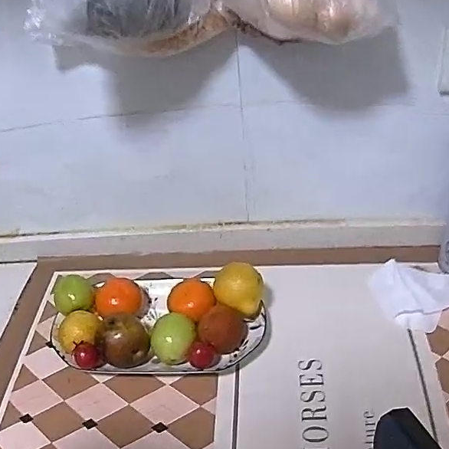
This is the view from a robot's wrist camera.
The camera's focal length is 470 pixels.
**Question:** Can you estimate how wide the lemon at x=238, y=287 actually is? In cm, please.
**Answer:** 6.2 cm, roughly.

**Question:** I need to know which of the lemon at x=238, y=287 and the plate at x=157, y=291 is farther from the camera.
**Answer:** The plate is the farther one.

